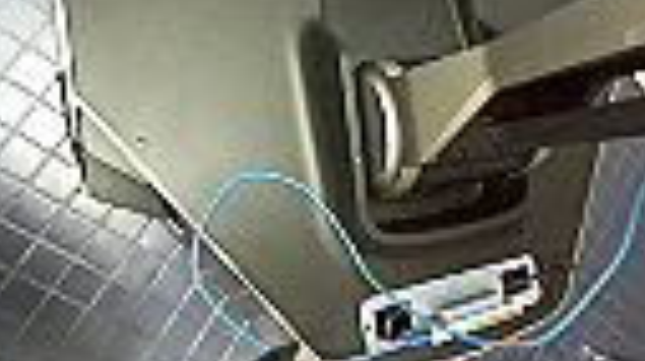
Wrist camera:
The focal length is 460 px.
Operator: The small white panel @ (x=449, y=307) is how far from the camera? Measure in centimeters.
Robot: Depth: 44.0 cm.
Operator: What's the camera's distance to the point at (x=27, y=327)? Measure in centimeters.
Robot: Somewhere near 62.8 cm.
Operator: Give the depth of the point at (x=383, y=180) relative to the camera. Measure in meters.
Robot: Roughly 0.393 m from the viewpoint.
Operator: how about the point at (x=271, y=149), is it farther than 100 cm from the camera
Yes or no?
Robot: no
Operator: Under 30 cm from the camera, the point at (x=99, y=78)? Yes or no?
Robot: no
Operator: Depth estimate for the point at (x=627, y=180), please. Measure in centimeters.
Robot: 96.4 cm or so.
